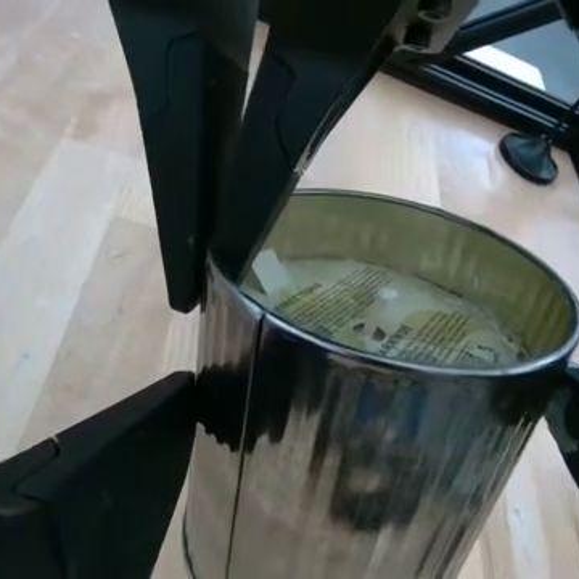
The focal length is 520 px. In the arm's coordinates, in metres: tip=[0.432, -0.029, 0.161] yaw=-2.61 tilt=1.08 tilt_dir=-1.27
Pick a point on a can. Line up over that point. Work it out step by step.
Can: at (367, 427)
Where the gripper would land: (196, 556)
Error right in the image ≈ -0.012 m, ignoring height (the point only appears right of the landing spot because of the viewpoint)
Error up in the image ≈ -0.020 m, ignoring height (the point only appears above the landing spot because of the viewpoint)
Image right, in the arm's axes = (cos(yaw), sin(yaw)) = (cos(-2.61), sin(-2.61)) = (-0.862, -0.507)
Image up, in the arm's axes = (-sin(yaw), cos(yaw)) = (0.507, -0.862)
Move = error right × image right + error up × image up = -0.012 × (-0.862, -0.507) + (-0.020) × (0.507, -0.862) = (0.000, 0.023) m
New position = tip + move = (0.432, -0.029) + (0.000, 0.023) = (0.432, -0.006) m
Length of the move = √(0.000² + 0.023²) = 0.023 m
Lined up to begin with (within 0.02 m)? 0.023 ≥ 0.02, so no
